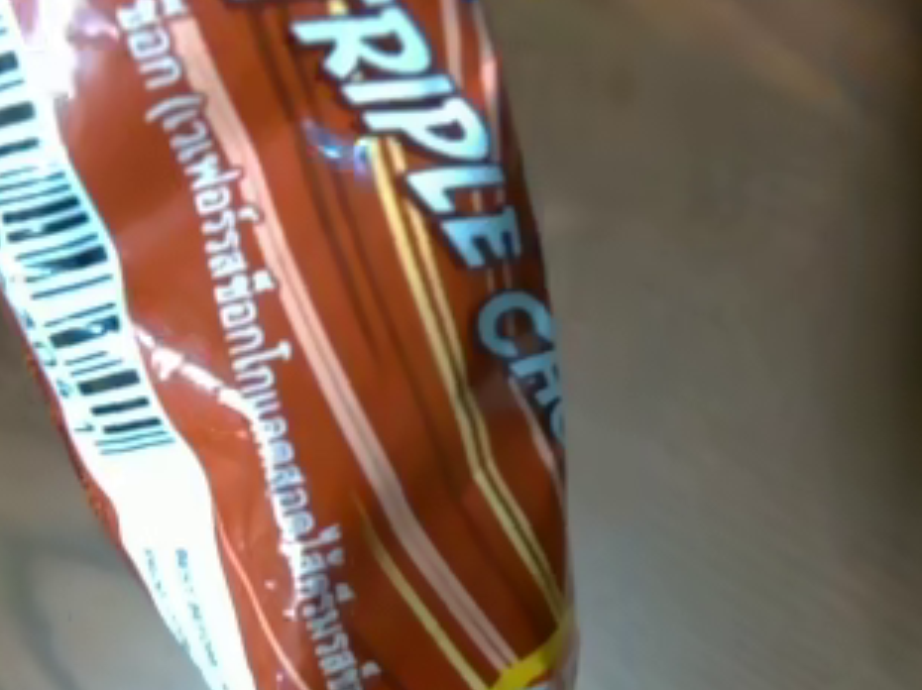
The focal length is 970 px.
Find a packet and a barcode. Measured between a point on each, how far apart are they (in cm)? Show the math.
Packet: pixel (221, 120), depth ≈ 4.7 cm
Barcode: pixel (43, 233), depth ≈ 4.9 cm
Offset in the image plane ≈ 1.1 cm
Depth offset = 4.9 - 4.7 = 0.2 cm
Straight-line distance = √(offset in the image plane² + depth offset²) = √(1.1² + 0.2²) = 1.1 cm
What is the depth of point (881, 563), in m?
0.23
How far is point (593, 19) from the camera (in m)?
0.24
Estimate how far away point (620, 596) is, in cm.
24.9
